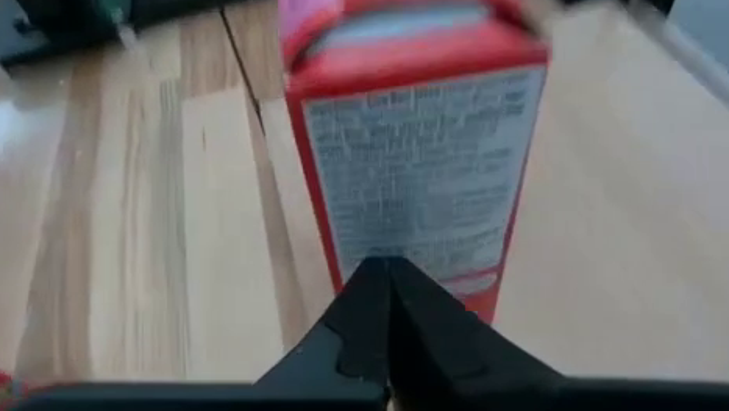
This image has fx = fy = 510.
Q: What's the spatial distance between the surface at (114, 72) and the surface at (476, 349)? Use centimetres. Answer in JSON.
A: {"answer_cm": 38.0}
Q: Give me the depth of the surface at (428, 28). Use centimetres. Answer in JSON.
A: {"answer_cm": 8.5}
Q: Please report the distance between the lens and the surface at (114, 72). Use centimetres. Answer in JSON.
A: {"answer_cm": 36.7}
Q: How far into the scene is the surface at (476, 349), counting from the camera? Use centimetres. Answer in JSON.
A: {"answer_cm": 6.9}
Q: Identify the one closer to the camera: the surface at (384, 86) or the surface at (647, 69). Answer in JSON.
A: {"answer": "surface at (384, 86)"}
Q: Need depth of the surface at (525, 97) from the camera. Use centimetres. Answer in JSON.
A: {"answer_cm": 8.6}
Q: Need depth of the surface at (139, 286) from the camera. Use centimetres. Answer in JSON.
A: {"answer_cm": 25.3}
